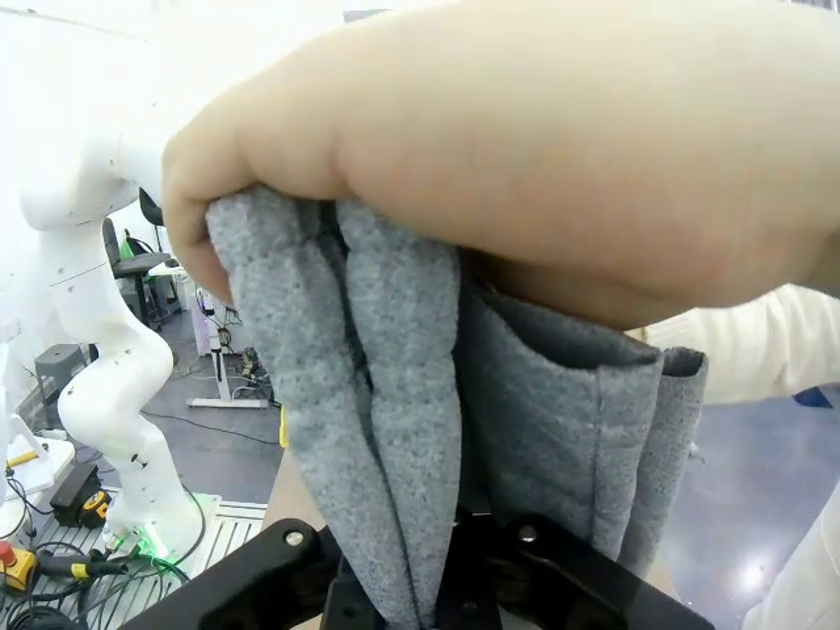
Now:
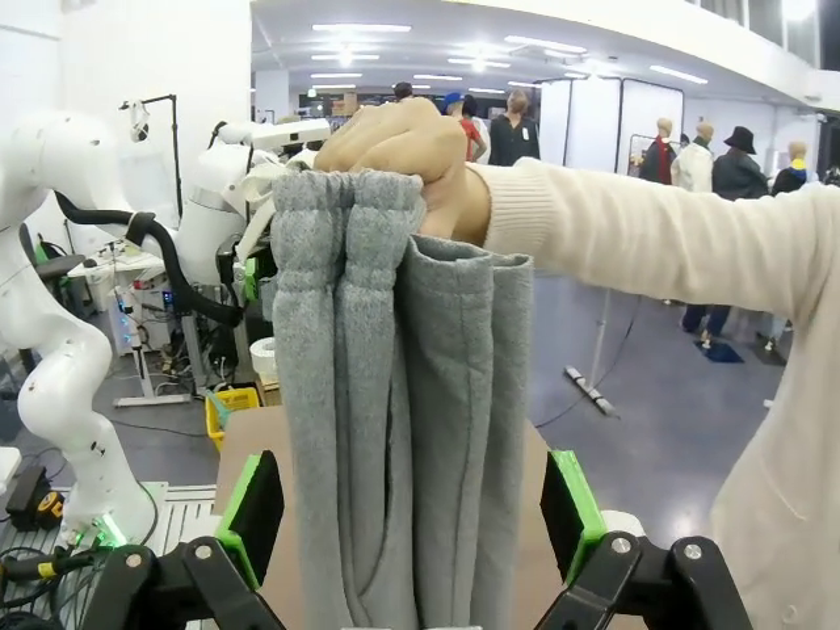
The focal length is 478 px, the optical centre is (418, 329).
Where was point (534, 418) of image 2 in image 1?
hidden
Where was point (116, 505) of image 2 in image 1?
[159, 517]
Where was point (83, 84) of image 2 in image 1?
[175, 86]
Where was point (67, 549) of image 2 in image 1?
[104, 553]
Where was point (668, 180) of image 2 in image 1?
hidden
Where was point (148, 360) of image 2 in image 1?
[228, 362]
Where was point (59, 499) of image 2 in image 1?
[106, 500]
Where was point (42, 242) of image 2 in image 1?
[128, 238]
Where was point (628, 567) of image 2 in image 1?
on the gripper
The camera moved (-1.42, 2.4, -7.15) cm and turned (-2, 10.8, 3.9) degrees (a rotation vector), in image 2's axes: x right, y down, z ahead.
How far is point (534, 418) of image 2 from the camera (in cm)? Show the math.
In image 1: hidden, so can't triangulate
Estimated depth ≈ 233.4 cm
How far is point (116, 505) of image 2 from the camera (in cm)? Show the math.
In image 1: (159, 517)
Lens distortion: too large to triangulate
Estimated depth ≈ 69.0 cm
